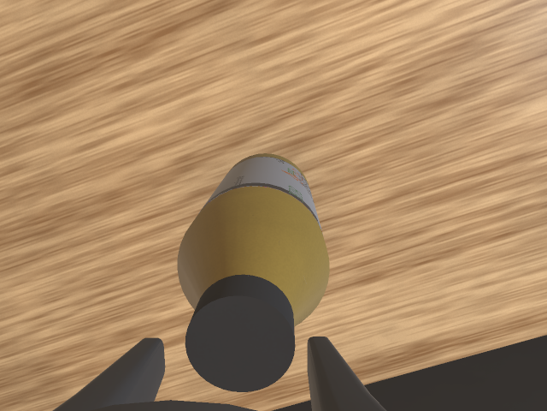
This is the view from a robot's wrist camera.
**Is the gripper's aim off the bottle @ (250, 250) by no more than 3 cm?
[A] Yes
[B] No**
A

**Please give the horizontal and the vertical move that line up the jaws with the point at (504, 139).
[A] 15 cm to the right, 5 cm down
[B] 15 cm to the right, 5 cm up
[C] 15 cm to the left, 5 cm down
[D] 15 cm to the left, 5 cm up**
B

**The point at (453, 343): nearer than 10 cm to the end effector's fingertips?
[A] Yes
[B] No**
B

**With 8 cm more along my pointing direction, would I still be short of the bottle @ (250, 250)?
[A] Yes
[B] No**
B

